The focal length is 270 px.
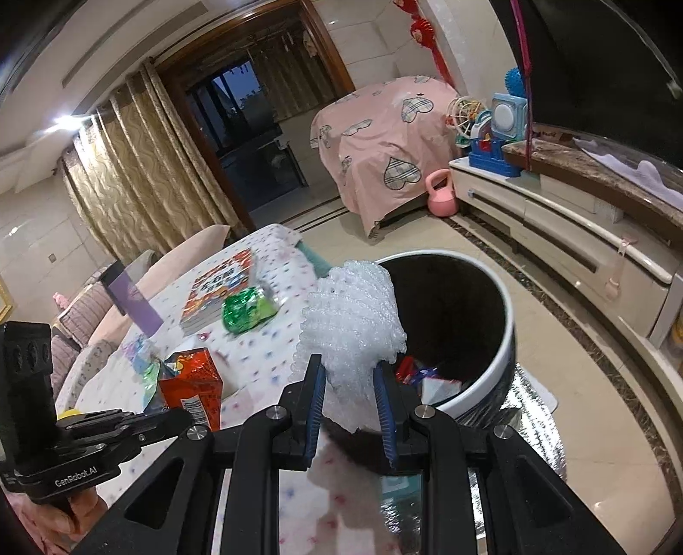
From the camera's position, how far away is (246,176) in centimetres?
334.6

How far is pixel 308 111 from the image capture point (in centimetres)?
298.1

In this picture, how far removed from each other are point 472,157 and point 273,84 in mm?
3028

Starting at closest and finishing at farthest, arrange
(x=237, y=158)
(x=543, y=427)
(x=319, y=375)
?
1. (x=319, y=375)
2. (x=543, y=427)
3. (x=237, y=158)

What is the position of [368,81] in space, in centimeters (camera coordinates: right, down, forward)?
(22.0, -168.0, 179.3)

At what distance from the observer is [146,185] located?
1849 millimetres

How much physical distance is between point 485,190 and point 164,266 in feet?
6.875

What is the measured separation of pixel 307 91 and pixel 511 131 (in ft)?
9.780

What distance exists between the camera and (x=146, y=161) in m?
1.743

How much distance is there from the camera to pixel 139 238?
2063 millimetres

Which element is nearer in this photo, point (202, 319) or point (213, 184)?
point (202, 319)

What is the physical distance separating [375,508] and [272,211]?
3.283 meters

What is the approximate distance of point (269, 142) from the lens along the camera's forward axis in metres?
3.179

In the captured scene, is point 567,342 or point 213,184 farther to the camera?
point 213,184

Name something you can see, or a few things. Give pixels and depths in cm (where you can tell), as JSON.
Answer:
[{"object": "white foam fruit net", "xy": [353, 317]}, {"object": "purple box", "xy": [130, 300], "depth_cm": 45.7}]

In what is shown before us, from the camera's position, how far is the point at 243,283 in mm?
426

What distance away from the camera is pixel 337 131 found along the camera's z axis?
63.47 inches

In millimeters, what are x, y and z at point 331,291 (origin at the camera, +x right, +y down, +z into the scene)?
(-5, 7, 127)
